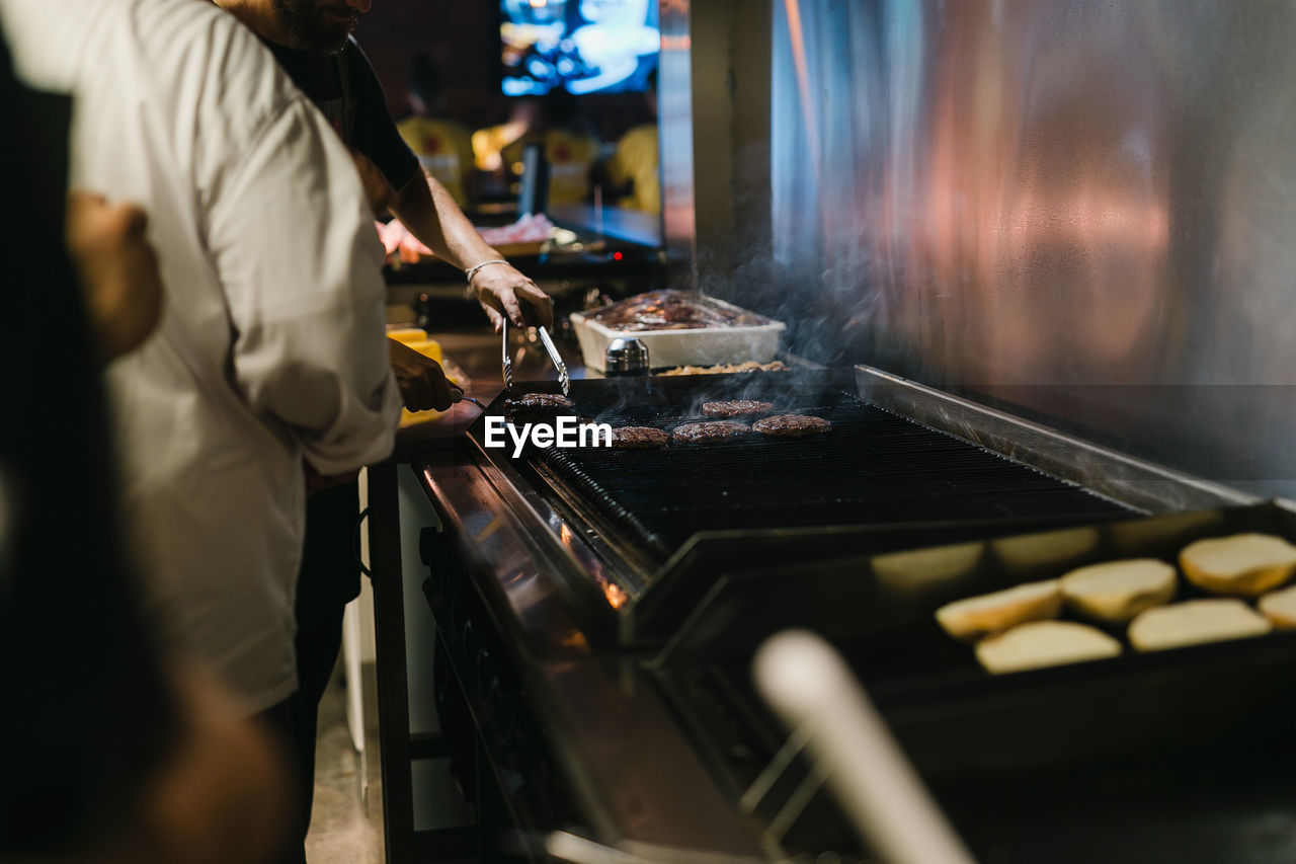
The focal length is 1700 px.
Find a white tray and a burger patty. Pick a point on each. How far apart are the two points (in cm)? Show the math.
White tray: at (683, 344), depth ≈ 256.2 cm
Burger patty: at (711, 433), depth ≈ 207.4 cm
Difference in the image plane ≈ 13.4 cm
Depth difference = 256.2 - 207.4 = 48.8 cm
Distance = √(difference in the image plane² + depth difference²) = √(13.4² + 48.8²) = 50.6 cm
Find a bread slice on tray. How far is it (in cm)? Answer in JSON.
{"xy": [1045, 646], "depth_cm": 141.8}
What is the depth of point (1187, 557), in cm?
150.9
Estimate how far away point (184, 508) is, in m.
1.536
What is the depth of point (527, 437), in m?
2.139
